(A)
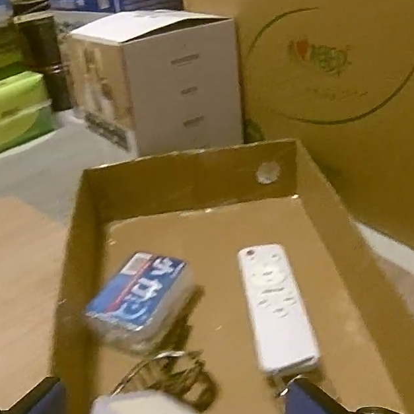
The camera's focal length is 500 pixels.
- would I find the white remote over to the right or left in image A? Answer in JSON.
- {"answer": "right"}
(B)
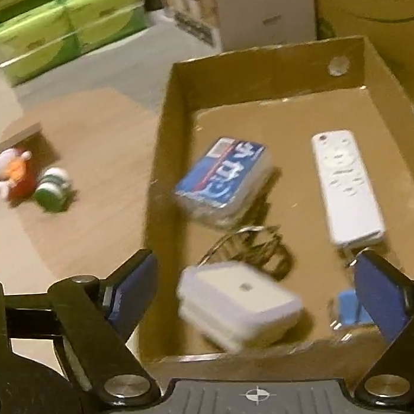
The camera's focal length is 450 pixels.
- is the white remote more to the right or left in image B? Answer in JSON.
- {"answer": "right"}
